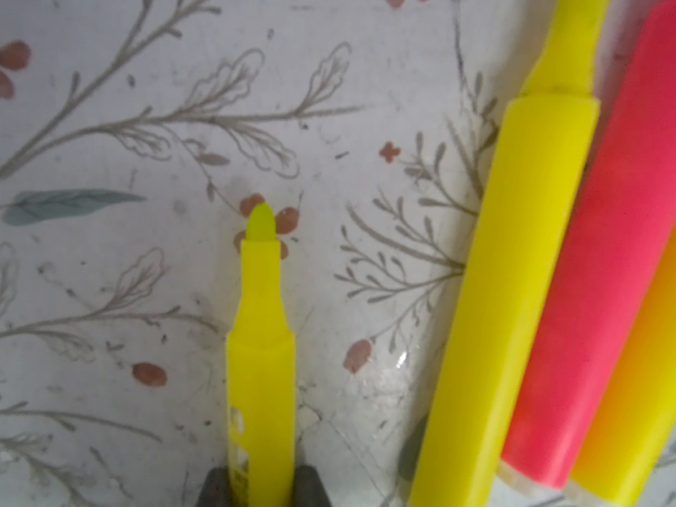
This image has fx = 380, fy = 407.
Any idea how far the spot at pixel x=229, y=153 is from the spot at pixel x=352, y=140? Measure in mm. Roughly is fine. Write numbers in words. Twenty-six millimetres.
Give the depth of the spot at pixel x=367, y=161 relative to the camera. Measure in mm. Roughly is fine. Write numbers in words. Eighty-five millimetres.
What depth would a depth sensor at the camera report for the spot at pixel x=270, y=65? Measure in mm. Roughly is fine. Write numbers in words. Seventy-seven millimetres.
Depth reading at the spot at pixel x=588, y=169? Measure in mm. Roughly is fine. Write numbers in words. Ninety-seven millimetres.
If you measured straight from the spot at pixel x=367, y=161 to the spot at pixel x=27, y=457 with a ruler, what would you get? Measure in mm. Roughly is fine. Write numbers in words. One hundred four millimetres.
From the camera, how far is the spot at pixel x=352, y=140? Measure in mm. Roughly is fine. Write numbers in words. Eighty-three millimetres.
From the spot at pixel x=270, y=65, how far is the spot at pixel x=588, y=169? Measure in mm. Roughly is fine. Write numbers in words. Seventy-three millimetres.
